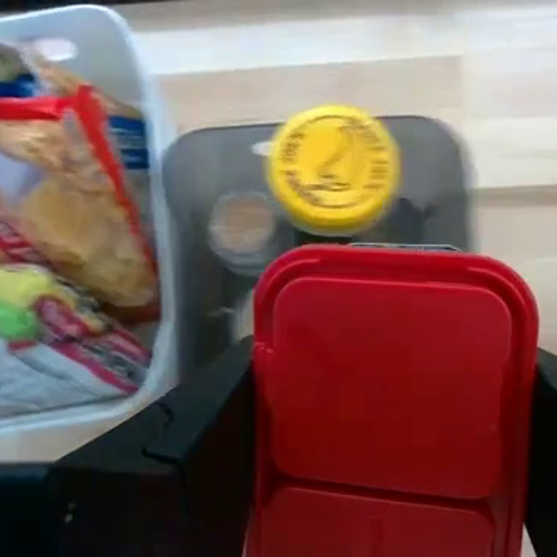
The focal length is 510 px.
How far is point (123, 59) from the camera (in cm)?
25.6
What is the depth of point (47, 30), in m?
0.247
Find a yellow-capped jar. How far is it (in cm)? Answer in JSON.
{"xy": [331, 167], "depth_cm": 18.7}
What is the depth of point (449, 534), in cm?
8.1
